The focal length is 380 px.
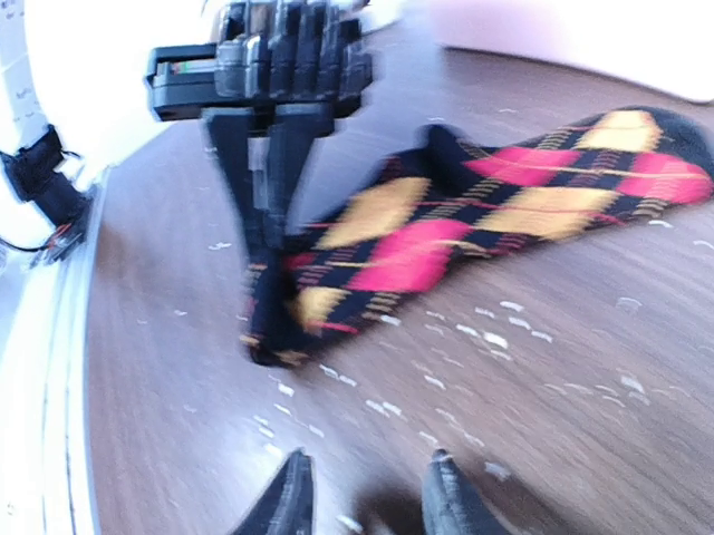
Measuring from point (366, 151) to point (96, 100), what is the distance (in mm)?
583

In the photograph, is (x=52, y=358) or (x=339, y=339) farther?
(x=52, y=358)

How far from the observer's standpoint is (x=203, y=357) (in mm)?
166

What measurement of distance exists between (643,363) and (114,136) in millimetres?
766

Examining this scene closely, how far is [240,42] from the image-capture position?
0.130 m

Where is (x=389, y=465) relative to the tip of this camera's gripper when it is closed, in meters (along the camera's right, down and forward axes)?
(0.007, 0.008, 0.015)

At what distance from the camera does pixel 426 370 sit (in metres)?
0.126

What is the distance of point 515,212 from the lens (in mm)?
149

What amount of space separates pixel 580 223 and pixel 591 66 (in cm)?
16.6

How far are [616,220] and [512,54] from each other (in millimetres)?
214

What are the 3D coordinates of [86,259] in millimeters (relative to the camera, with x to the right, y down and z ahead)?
(-282, -6, 317)

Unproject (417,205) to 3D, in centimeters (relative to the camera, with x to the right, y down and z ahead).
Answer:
(2.5, -2.6, 16.6)

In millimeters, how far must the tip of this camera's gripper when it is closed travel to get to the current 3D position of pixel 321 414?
39

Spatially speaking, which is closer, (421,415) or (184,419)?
(421,415)

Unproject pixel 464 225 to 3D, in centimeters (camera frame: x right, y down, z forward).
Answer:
(4.2, -1.6, 15.2)

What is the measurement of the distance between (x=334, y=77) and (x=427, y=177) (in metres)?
0.065

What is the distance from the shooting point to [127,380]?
174 millimetres

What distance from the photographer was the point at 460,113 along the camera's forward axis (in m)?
0.247

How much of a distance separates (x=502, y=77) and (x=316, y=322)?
0.253 m

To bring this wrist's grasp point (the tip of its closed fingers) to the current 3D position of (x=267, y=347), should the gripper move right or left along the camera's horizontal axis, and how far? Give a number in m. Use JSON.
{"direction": "left", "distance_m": 0.037}

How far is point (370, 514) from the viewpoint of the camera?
0.097 meters

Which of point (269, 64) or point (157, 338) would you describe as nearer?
point (269, 64)

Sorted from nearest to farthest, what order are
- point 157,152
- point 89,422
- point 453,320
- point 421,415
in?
point 421,415, point 453,320, point 89,422, point 157,152

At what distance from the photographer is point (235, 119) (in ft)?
0.445

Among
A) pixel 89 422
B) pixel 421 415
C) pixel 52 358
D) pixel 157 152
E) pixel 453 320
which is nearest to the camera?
pixel 421 415

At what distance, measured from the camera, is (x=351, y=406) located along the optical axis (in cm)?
12.6

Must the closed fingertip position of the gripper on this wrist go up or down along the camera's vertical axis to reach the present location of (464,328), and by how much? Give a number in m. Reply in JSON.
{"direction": "up", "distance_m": 0.032}
